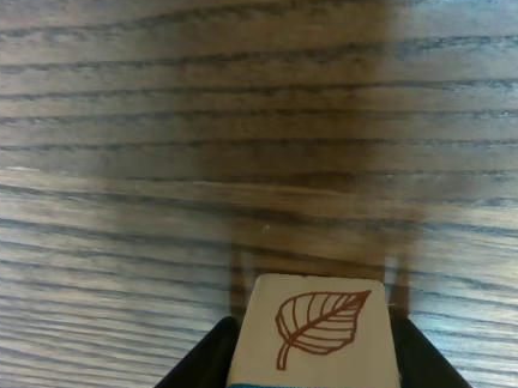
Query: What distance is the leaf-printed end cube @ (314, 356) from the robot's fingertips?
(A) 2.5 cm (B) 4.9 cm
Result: A
